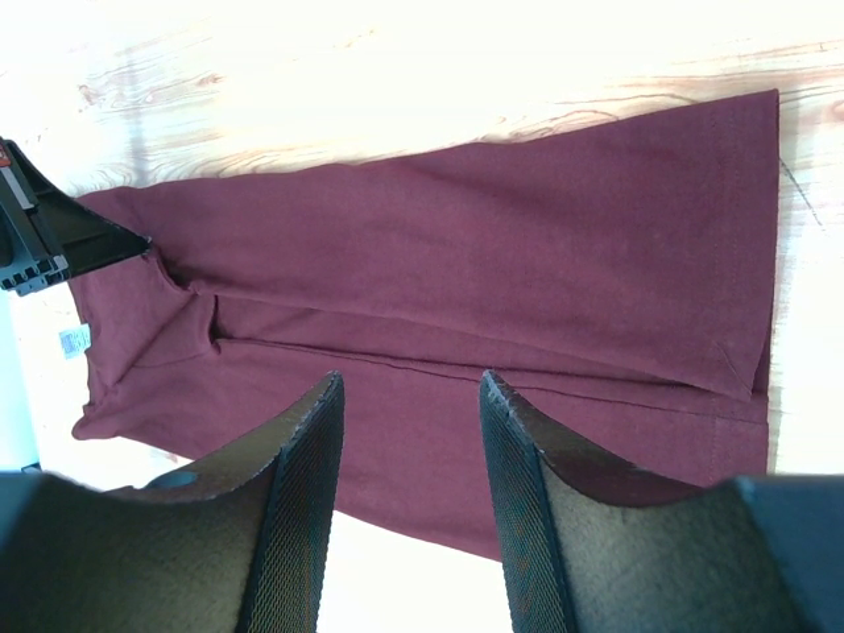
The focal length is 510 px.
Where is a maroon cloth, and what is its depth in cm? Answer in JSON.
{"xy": [594, 264], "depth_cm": 24.1}
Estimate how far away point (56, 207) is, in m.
0.366
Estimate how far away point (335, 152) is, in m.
0.319
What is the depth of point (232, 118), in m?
0.364
